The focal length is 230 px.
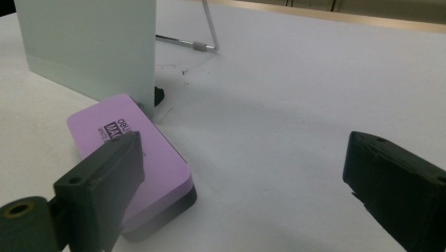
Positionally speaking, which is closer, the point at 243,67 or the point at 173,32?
the point at 243,67

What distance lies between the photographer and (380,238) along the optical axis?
12.8 cm

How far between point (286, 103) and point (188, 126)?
9.4cm

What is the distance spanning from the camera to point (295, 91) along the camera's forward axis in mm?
228

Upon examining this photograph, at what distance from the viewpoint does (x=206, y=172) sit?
0.17 meters

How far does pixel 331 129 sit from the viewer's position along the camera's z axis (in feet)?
0.62

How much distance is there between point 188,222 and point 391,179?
11.0cm

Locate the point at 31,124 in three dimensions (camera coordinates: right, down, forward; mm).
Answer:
(-180, -2, 213)

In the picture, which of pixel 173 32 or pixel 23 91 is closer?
pixel 23 91

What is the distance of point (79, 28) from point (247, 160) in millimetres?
197

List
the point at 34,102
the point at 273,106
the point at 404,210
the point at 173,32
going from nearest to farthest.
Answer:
the point at 404,210 → the point at 273,106 → the point at 34,102 → the point at 173,32

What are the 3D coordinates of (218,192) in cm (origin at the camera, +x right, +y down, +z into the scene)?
(-0.3, 4.4, 15.3)

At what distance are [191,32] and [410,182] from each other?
1.134ft

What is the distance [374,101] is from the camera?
0.696 feet

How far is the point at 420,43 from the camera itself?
0.29 metres

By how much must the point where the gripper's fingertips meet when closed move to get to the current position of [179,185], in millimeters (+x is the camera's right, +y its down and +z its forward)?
(-33, 25, 15)

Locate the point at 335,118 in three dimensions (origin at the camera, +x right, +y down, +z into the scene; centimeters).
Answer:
(9.8, -0.6, 19.8)

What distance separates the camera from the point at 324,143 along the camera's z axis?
0.18m

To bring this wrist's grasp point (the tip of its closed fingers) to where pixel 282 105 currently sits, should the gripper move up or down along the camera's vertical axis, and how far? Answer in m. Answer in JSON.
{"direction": "up", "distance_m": 0.028}

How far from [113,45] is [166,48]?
0.12 metres

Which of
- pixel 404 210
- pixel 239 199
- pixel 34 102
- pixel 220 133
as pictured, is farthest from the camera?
pixel 34 102

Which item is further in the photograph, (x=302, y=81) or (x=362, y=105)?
(x=302, y=81)

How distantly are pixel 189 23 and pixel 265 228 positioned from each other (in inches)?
13.64

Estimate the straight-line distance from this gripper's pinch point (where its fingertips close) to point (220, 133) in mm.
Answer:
81

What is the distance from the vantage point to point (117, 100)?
0.604ft

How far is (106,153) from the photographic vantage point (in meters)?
0.08

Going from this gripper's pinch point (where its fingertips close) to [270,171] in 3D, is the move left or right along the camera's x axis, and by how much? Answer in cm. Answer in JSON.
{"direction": "right", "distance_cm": 2.6}
